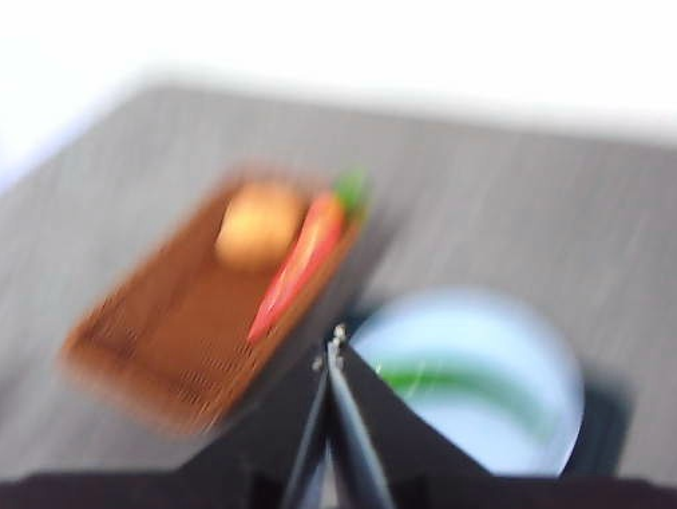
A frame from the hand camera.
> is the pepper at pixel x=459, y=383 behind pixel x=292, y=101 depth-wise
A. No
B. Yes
A
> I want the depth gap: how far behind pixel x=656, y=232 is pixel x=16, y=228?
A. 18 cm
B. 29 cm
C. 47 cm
A
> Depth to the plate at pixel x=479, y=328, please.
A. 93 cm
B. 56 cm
B
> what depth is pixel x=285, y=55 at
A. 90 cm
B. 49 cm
A
